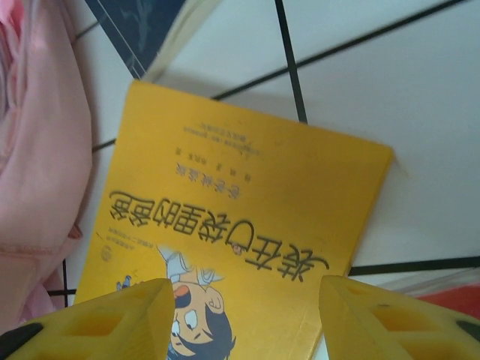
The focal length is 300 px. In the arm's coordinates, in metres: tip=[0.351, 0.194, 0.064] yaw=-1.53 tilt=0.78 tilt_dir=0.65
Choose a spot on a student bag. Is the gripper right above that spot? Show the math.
Student bag: pixel (30, 151)
Going straight down, the gripper lands at: (292, 273)
Offset right in the picture ≈ -0.169 m
Offset up in the picture ≈ 0.073 m
Picture right, in the arm's axes = (cos(yaw), sin(yaw)) = (cos(-1.53), sin(-1.53)) = (0.041, -0.999)
Picture up, in the arm's axes = (-sin(yaw), cos(yaw)) = (0.999, 0.041)
Move = offset right × picture right + offset up × picture up = -0.169 × (0.041, -0.999) + 0.073 × (0.999, 0.041) = (0.066, 0.172) m
Target = tip + move = (0.351, 0.194) + (0.066, 0.172) = (0.417, 0.366) m
Length of the move = √(0.066² + 0.172²) = 0.184 m
Lined up (within 0.02 m)? 0.184 ≥ 0.02, so no
